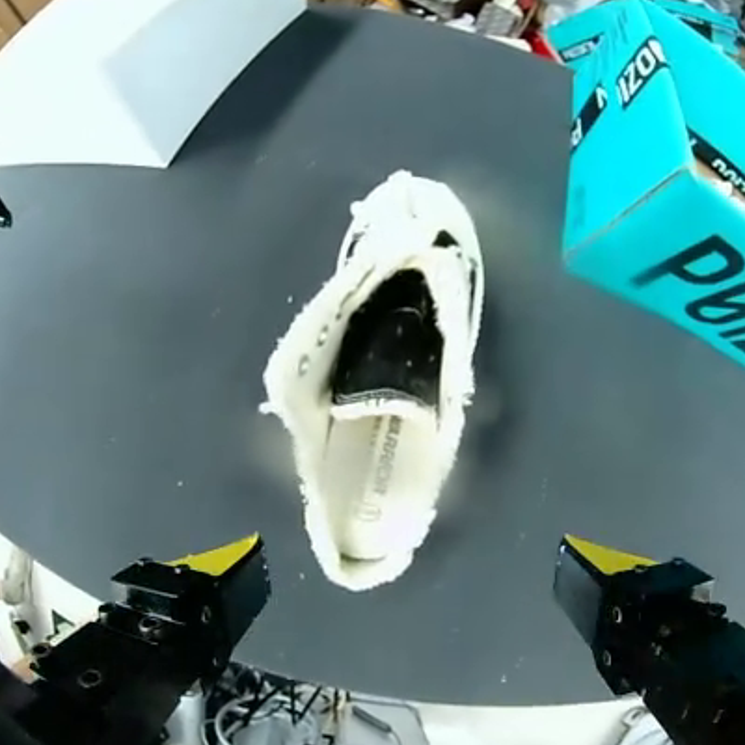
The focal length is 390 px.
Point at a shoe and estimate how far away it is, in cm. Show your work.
Position in the image: (369, 382)
Edges: (275, 351), (464, 405)
Apparent size = √((464 − 275)² + (405 − 351)²) = 197 px
Actual size ≈ 8.6 cm
Distance from the camera = focal length × actual size ÷ apparent size = 390 × 8.6 ÷ 197 = 17.0 cm
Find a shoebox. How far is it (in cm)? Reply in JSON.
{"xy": [667, 114], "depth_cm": 14.9}
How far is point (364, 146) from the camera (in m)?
0.28
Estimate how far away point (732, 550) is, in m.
0.31
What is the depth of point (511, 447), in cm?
27.8
